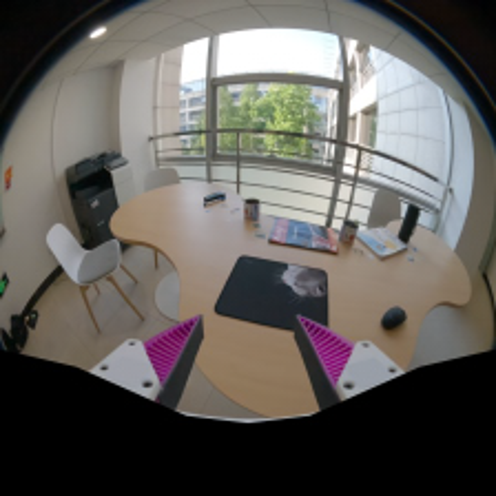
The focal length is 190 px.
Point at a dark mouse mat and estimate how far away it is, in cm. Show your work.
Location: (273, 286)
Opposite edges: (223, 285), (326, 303)
Apparent size = √((326 - 223)² + (303 - 285)²) = 105 px
Actual size ≈ 29.7 cm
Distance from the camera = focal length × actual size / apparent size = 190 × 29.7 / 105 = 53.7 cm
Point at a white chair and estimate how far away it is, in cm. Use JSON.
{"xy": [89, 262], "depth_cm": 99.9}
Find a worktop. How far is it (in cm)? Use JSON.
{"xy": [211, 233], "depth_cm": 78.2}
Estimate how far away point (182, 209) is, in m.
0.98
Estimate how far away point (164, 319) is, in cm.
124.3
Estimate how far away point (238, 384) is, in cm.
31.9
